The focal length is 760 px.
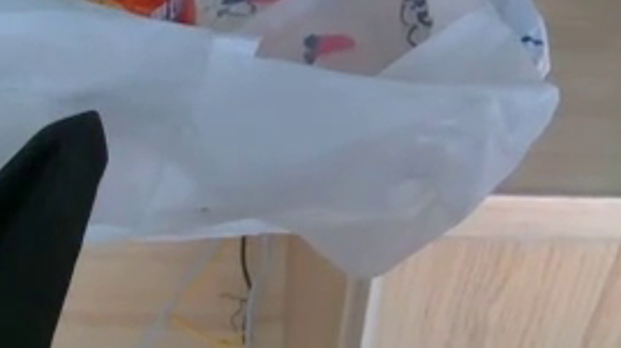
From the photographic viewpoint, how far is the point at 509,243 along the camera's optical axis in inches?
10.70

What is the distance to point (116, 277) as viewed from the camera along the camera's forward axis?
90.6 centimetres

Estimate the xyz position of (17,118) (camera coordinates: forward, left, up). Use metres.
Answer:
(0.183, 0.069, 0.013)

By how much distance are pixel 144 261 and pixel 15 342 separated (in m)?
0.823

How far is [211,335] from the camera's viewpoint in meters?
0.960

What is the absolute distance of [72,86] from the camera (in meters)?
0.180

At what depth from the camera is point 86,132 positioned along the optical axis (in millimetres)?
125

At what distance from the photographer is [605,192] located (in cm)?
26.2

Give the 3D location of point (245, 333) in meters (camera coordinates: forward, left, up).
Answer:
(0.955, 0.079, -0.199)

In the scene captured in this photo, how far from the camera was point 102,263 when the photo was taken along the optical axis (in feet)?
2.944

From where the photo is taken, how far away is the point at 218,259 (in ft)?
2.907

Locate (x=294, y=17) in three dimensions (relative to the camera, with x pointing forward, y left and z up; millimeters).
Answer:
(338, 7, 69)

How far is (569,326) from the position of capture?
0.300 meters
